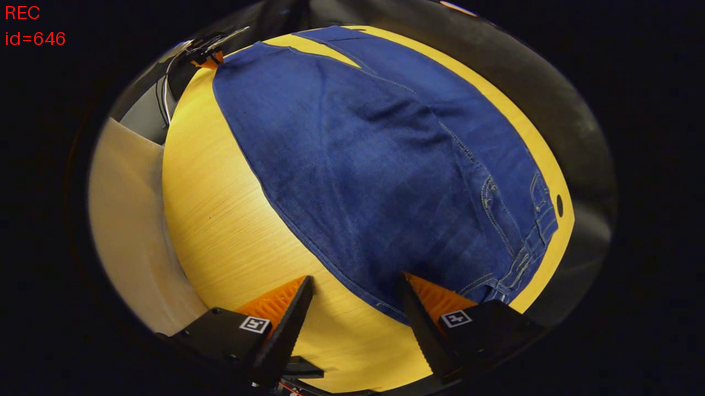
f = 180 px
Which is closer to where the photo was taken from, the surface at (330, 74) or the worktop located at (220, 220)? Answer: The worktop located at (220, 220)
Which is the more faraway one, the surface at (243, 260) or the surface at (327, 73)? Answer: The surface at (327, 73)
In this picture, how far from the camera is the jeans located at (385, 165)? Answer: 5.8 inches
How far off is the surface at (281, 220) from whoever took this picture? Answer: 5.6 inches
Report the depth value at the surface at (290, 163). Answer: 5.7 inches
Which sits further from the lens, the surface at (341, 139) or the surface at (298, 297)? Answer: The surface at (341, 139)
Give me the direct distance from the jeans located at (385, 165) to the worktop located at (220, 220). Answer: 6.6 inches
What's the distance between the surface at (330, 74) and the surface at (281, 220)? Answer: 8.0 inches
